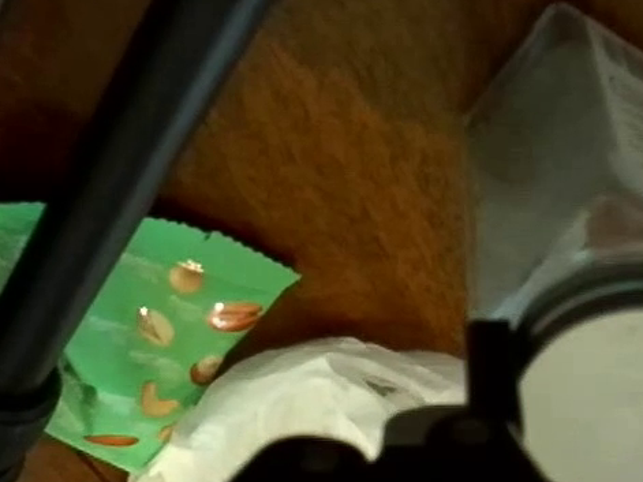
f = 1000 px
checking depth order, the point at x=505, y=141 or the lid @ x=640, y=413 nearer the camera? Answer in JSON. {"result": "lid @ x=640, y=413"}
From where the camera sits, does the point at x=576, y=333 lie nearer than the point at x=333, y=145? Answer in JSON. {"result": true}
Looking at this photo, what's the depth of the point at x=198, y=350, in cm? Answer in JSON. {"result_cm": 28.4}
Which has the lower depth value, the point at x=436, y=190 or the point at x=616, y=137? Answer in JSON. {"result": "point at x=616, y=137"}
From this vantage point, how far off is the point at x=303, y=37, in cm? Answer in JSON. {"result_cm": 23.9}
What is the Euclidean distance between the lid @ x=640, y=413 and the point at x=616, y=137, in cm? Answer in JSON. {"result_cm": 5.3}
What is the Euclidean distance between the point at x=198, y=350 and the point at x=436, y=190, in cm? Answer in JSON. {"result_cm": 8.1}
